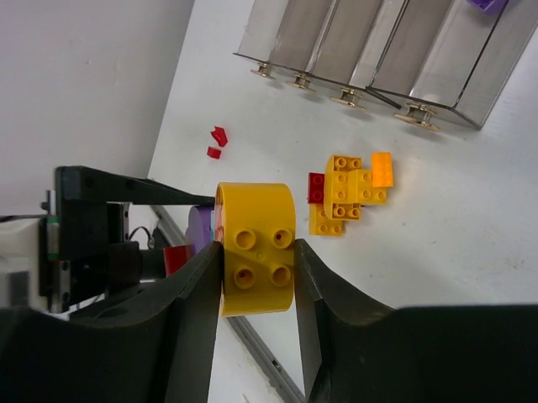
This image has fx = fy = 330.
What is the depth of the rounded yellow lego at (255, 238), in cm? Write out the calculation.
Physical size ≈ 5.6 cm
Endpoints: (255, 184), (255, 312)
Size in pixels = 312 - 184 = 128 px
Distance = focal length × physical size / size in pixels = 330 × 5.6 / 128 = 14.4 cm
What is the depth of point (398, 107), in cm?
32.2
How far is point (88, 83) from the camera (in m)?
0.752
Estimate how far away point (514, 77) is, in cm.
25.5
